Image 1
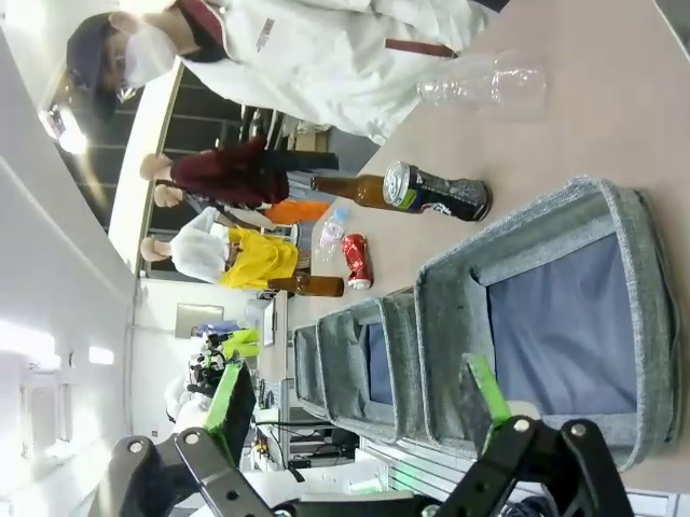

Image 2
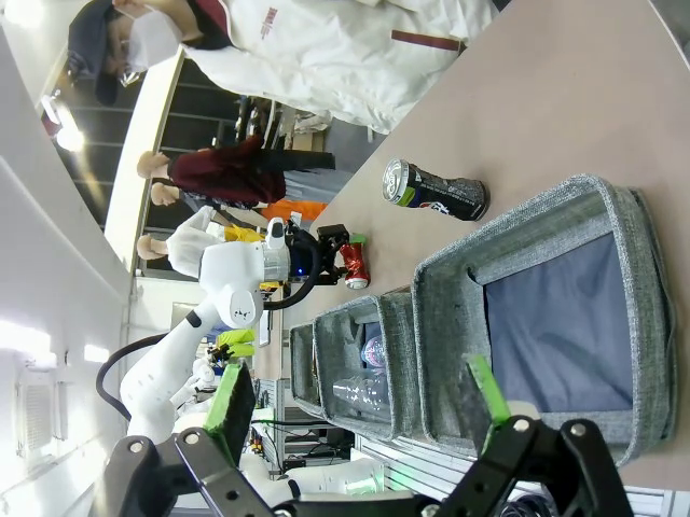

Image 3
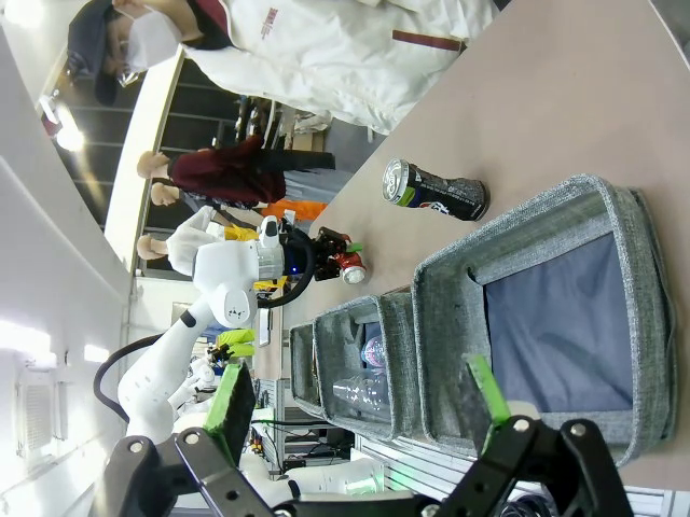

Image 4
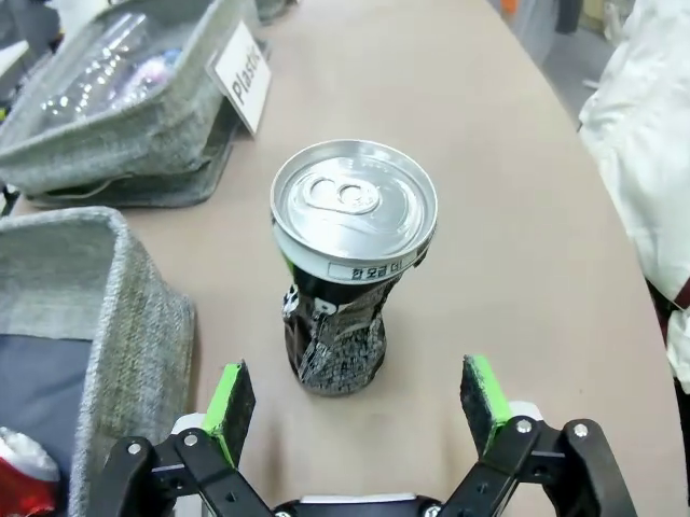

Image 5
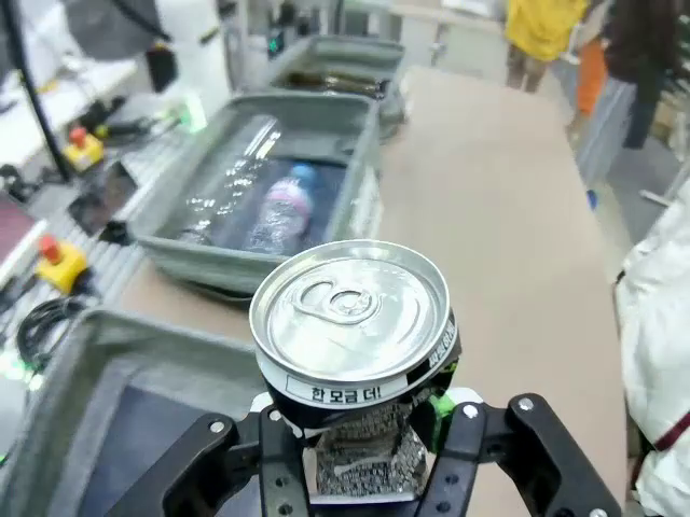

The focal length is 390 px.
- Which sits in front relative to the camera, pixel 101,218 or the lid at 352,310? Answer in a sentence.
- Measured from the camera, the closer of pixel 101,218 and the lid at 352,310 is the lid at 352,310.
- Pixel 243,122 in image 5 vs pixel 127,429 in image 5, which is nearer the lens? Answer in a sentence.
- Out of pixel 243,122 in image 5 and pixel 127,429 in image 5, closest to the camera is pixel 127,429 in image 5.
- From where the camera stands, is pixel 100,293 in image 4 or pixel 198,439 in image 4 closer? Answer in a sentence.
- Weighing pixel 100,293 in image 4 against pixel 198,439 in image 4 for camera distance, the nearer is pixel 198,439 in image 4.
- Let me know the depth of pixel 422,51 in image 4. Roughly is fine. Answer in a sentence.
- Measured from the camera, pixel 422,51 in image 4 is 0.4 m away.
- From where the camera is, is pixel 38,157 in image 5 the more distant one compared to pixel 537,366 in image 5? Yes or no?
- Yes.
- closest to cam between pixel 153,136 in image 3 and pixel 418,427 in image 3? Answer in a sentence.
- Looking at pixel 153,136 in image 3 and pixel 418,427 in image 3, what sits nearer the lens is pixel 418,427 in image 3.
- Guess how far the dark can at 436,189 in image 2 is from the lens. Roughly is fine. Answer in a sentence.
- The dark can at 436,189 in image 2 is at a depth of 0.5 m.
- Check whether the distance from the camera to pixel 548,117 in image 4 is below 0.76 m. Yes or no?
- Yes.
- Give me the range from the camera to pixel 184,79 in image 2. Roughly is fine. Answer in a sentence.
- Along the camera's viewing axis, pixel 184,79 in image 2 is 5.4 m out.
